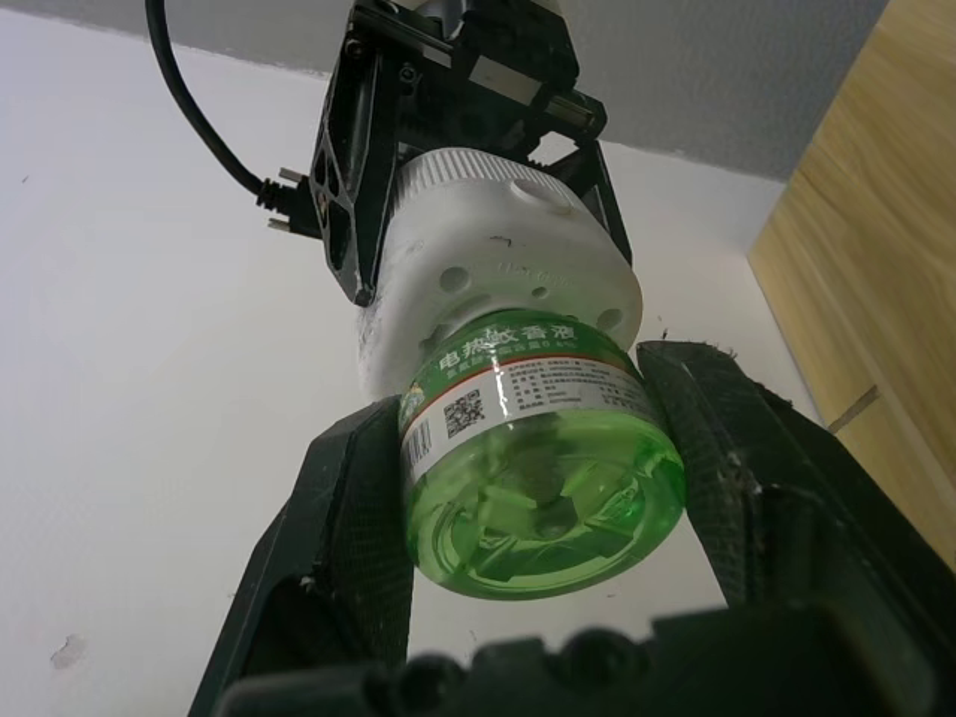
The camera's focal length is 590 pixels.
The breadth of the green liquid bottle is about 3.8 centimetres.
